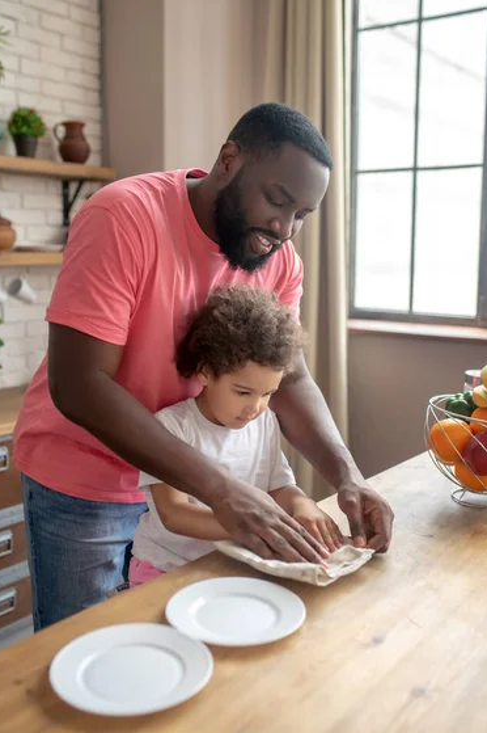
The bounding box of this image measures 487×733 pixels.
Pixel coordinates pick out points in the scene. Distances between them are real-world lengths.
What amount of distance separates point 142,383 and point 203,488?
1.05ft

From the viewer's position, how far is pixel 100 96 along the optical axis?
3225 mm

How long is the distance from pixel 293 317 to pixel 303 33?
1.95 metres

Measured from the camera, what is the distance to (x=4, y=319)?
2921 millimetres

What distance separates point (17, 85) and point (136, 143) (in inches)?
20.3

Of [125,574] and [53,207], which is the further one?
[53,207]

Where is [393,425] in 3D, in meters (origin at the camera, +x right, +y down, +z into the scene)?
(0.62, 0.24, 3.05)

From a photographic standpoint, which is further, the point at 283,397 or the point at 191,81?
the point at 191,81

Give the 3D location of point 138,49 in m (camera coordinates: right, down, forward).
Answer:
(-0.44, -1.32, 3.05)

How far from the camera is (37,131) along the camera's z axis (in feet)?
9.21

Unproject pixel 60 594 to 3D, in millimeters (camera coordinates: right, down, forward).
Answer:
(-352, 439, 1426)

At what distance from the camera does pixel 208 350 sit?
134 centimetres

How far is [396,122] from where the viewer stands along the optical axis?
319 cm

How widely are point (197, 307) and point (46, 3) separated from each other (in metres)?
2.13

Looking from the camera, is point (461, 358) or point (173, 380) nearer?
point (173, 380)

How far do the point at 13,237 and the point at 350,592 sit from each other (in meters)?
2.07

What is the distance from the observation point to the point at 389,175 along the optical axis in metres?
3.22

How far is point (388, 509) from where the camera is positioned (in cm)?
124

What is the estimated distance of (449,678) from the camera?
2.76ft

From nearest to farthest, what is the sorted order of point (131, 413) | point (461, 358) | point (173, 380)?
point (131, 413), point (173, 380), point (461, 358)

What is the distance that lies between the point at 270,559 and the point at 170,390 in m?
0.46

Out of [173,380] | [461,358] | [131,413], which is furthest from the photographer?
[461,358]

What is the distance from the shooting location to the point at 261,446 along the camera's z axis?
148 centimetres
